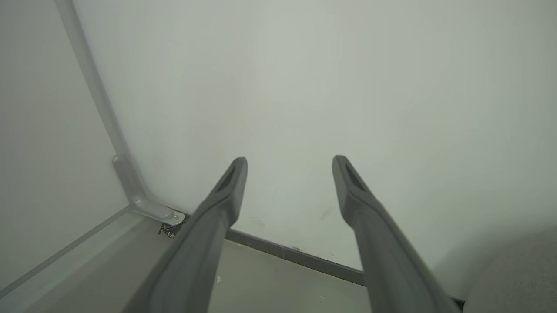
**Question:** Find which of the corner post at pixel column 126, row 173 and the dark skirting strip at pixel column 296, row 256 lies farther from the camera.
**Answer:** the corner post

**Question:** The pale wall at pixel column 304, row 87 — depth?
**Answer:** 33.2cm

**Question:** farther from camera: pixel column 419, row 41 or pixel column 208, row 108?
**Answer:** pixel column 208, row 108

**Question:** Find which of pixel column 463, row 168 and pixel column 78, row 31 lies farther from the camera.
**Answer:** pixel column 78, row 31

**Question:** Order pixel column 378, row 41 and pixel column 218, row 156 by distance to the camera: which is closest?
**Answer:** pixel column 378, row 41

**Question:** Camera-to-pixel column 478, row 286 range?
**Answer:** 30.8cm

